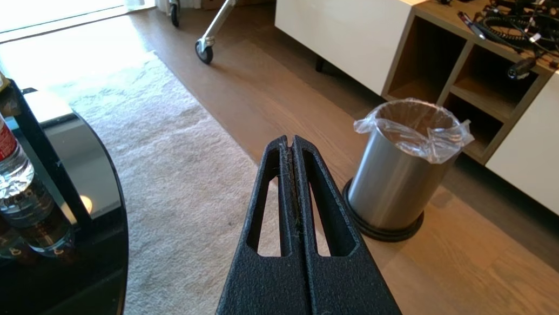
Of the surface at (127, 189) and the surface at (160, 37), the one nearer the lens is the surface at (127, 189).
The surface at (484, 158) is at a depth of 99.2 centimetres.
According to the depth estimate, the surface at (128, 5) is 179.8 centimetres from the camera.
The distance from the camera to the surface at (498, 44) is 84.3 centimetres.
